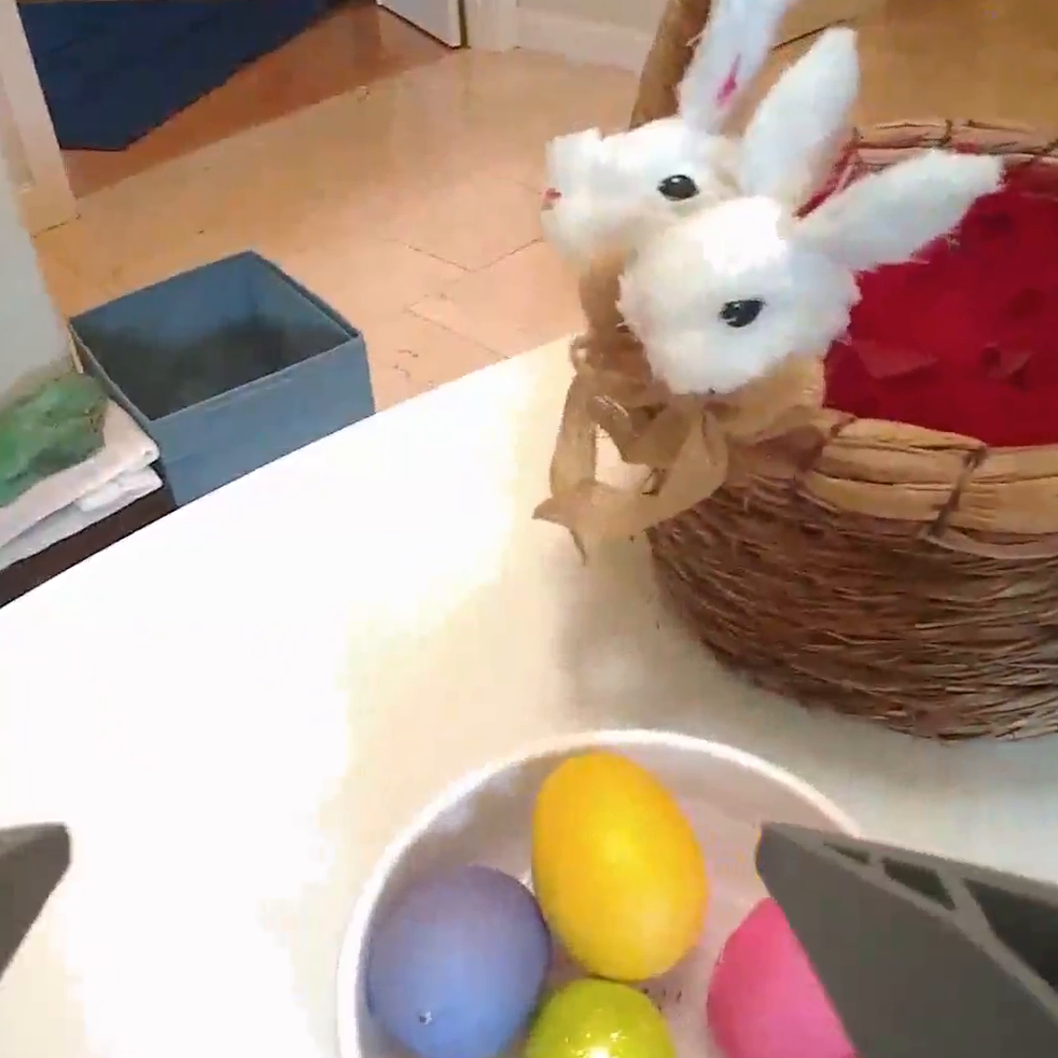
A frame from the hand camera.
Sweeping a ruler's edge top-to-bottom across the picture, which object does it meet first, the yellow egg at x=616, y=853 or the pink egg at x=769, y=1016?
the yellow egg

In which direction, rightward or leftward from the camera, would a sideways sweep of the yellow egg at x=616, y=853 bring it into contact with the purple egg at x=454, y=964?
leftward

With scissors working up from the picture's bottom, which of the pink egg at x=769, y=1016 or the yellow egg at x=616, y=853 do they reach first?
the pink egg

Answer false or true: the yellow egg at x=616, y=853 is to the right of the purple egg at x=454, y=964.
true

